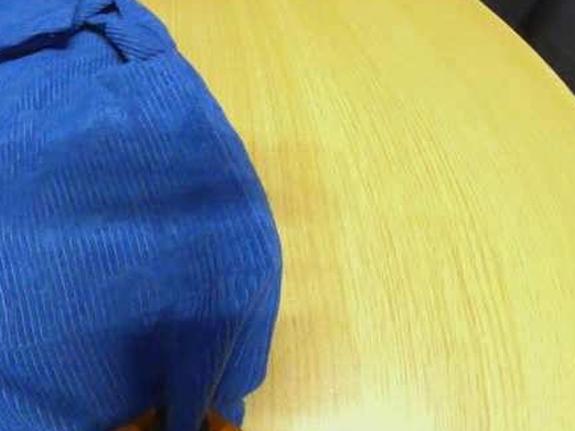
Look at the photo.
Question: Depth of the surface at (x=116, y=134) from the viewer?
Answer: 18.5 centimeters

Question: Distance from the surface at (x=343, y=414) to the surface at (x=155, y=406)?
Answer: 7.3 centimeters

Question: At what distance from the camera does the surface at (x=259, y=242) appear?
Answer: 16.4 centimeters

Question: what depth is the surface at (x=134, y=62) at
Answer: 22.2 centimeters

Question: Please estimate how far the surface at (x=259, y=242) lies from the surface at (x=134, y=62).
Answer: 14.8 centimeters

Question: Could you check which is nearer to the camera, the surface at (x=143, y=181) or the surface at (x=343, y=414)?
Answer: the surface at (x=343, y=414)

